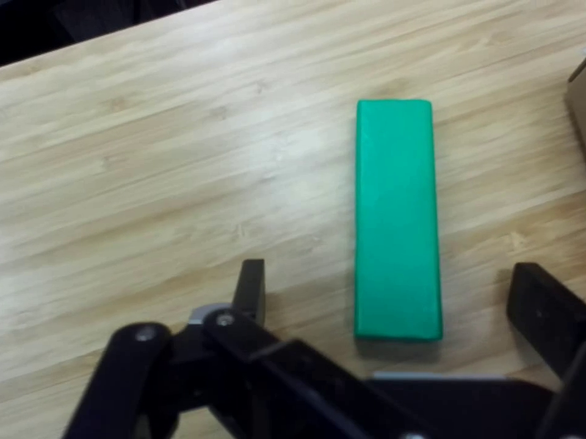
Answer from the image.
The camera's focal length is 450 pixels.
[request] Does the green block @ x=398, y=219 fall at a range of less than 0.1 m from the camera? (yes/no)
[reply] no
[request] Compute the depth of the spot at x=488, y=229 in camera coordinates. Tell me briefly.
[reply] About 0.172 m.
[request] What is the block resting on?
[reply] The block is on a light surface with a wood grain.
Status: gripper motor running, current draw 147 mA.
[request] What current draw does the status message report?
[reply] The reported current draw is 147 mA.
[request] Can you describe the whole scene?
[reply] A black gripper is open over a pale wood-grain surface, with a finger on either side of a green block. Part of a brown object shows at the right edge, and the top left corner is dark.
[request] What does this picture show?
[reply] A green rectangular block lies on a light wood-grain surface, with the black fingers of a gripper around it.
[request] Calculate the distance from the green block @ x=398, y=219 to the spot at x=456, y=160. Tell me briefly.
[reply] Roughly 0.044 m.
